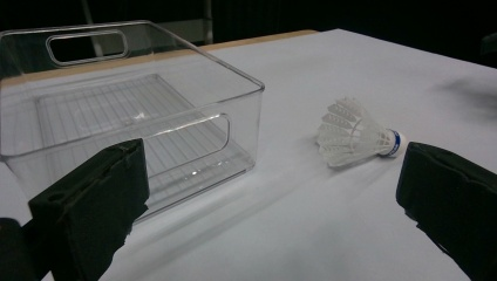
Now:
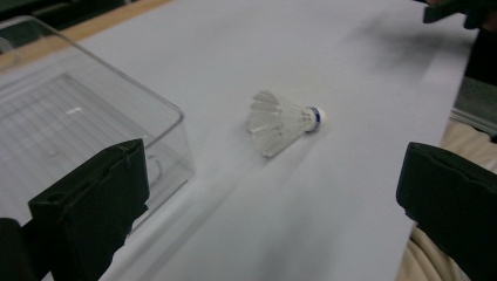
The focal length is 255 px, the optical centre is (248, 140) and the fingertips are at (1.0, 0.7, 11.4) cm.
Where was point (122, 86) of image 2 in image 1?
[207, 72]
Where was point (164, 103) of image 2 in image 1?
[246, 78]
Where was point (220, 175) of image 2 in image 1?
[281, 175]
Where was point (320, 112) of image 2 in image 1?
[401, 138]
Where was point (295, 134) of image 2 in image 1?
[368, 153]
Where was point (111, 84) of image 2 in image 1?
[197, 74]
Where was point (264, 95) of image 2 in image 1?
[340, 106]
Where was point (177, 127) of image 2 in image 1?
[254, 95]
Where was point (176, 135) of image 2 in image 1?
[252, 105]
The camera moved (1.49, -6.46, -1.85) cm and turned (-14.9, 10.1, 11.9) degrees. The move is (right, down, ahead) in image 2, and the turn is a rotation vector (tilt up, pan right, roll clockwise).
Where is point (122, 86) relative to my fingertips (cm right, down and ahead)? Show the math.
In image 1: (207, 72)
Lens distortion: small
With the camera's turn undone = (207, 72) rotated by (14.9, -10.1, -11.9) degrees = (128, 5)
Shift in y = 5 - 86 = -81 px
Pixels from centre = 5 - 140 = -135 px
Depth = (focal length × move down - pixels from centre × move ahead) / shift = (255 × (-6.46) - (-135) × (-1.85)) / (-81) = (-1647.3 - 249.75) / (-81) = -1897.05 / (-81) = 23.4 cm
Right of the camera ≈ -11.7 cm
Down from the camera ≈ -5.1 cm
Offset = (right, down, depth) - fingertips = (-11.7, -5.1, 23.4) - (1.0, 0.7, 11.4) = (-12.7, -5.8, 12.0) cm
Would closing now pinch that exact spot? no
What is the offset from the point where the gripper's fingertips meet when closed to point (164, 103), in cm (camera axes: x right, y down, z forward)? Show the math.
In image 1: (246, 78)
Lens distortion: small
With the camera's turn undone = (246, 78) rotated by (14.9, -10.1, -11.9) degrees = (176, 6)
Shift in y = 6 - 103 = -97 px
Pixels from centre = 6 - 140 = -134 px
Depth = (focal length × move down - pixels from centre × move ahead) / shift = (255 × (-6.46) - (-134) × (-1.85)) / (-97) = (-1647.3 - 247.9) / (-97) = -1895.2 / (-97) = 19.5 cm
Right of the camera = (x - centre x) × depth / focal length = (164 - 248) × 19.5 / 255 = -6.4 cm
Down from the camera = (y - centre y) × depth / focal length = (103 - 140) × 19.5 / 255 = -2.8 cm
Offset = (right, down, depth) - fingertips = (-6.4, -2.8, 19.5) - (1.0, 0.7, 11.4) = (-7.4, -3.5, 8.1) cm
Would closing now pinch that exact spot? no
